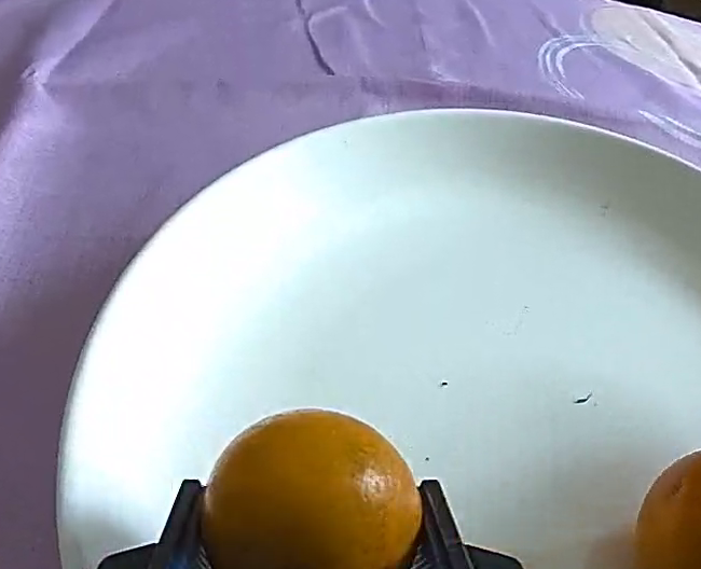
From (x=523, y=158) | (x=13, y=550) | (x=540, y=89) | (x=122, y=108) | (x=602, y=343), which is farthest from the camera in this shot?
(x=540, y=89)

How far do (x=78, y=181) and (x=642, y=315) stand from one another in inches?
8.45

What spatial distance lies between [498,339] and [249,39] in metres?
0.24

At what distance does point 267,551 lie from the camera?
9.2 centimetres

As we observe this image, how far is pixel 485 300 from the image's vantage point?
208 mm

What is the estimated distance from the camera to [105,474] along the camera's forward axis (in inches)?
4.98

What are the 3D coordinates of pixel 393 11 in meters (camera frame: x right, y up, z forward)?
(0.029, 0.174, 0.398)

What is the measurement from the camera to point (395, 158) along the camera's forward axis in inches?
8.68

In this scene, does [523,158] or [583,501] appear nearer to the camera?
[583,501]

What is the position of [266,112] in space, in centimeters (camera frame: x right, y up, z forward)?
(-3.7, 7.8, 29.0)

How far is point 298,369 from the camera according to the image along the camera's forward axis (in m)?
0.18

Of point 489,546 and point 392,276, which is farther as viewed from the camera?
point 392,276

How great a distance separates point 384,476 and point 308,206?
0.12m

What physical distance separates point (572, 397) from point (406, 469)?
0.10 m

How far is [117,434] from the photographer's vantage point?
0.442 ft

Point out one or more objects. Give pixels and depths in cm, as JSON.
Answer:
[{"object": "orange", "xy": [311, 519], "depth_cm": 9.2}, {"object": "plate", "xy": [418, 245], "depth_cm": 21.6}]

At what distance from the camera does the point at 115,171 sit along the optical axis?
250 millimetres

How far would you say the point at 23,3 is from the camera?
0.39 meters
